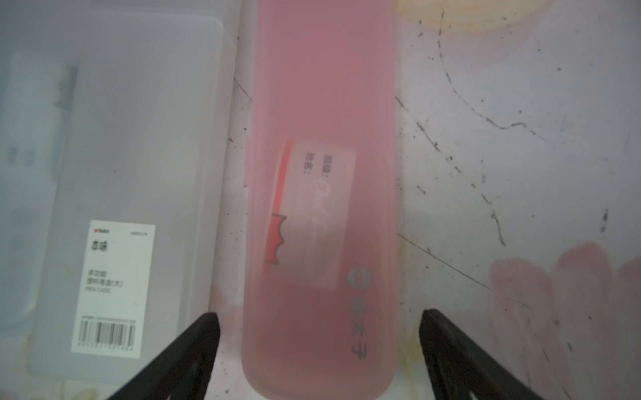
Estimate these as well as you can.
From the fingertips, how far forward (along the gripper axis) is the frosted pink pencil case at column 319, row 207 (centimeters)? 3.7 centimetres in the pointing direction.
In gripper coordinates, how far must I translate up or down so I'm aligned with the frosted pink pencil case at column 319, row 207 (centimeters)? The gripper should go 3.2 centimetres up.
